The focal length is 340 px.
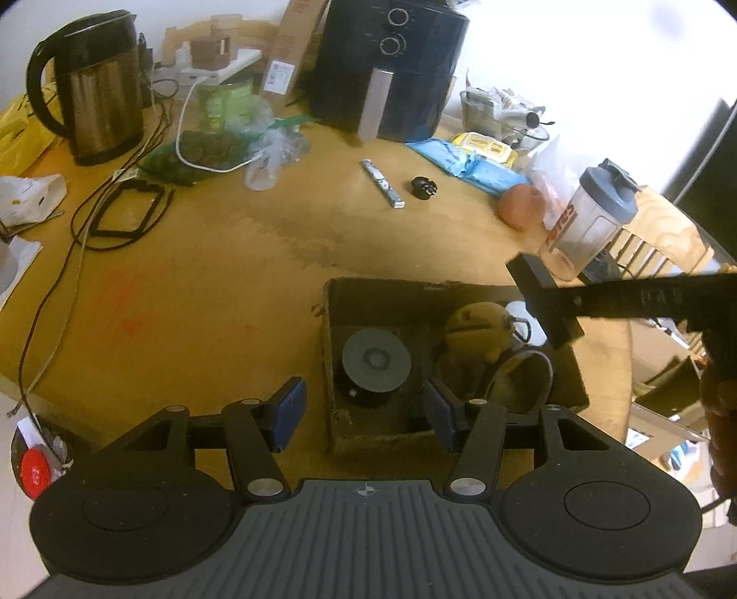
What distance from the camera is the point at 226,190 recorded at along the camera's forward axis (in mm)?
419

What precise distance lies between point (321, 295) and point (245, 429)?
0.27 meters

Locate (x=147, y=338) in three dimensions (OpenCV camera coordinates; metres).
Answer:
(-0.209, 0.030, 0.281)

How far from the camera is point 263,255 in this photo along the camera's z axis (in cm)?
36.8

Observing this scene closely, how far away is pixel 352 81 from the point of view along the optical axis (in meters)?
0.49

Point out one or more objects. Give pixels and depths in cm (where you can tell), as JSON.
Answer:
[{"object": "sachet", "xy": [382, 184], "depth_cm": 48.1}, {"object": "kettle", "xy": [99, 87]}, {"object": "round lid", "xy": [377, 362], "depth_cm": 27.2}, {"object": "box", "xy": [460, 287], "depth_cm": 30.3}, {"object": "shaker bottle", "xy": [585, 226], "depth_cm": 36.8}]

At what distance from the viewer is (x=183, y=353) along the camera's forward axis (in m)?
0.28

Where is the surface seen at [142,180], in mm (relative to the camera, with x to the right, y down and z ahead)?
(-320, -181, 392)

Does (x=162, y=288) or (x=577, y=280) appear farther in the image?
(x=577, y=280)

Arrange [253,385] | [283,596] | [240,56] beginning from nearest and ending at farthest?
[283,596]
[253,385]
[240,56]

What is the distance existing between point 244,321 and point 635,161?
3.830ft

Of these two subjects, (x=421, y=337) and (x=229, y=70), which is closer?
(x=421, y=337)

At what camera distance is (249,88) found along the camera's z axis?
0.46 m

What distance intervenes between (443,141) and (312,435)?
57.5cm

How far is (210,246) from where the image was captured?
360mm

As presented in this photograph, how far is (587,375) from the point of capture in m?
0.37

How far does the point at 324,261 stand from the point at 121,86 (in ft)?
1.54

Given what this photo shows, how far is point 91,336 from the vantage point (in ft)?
0.86
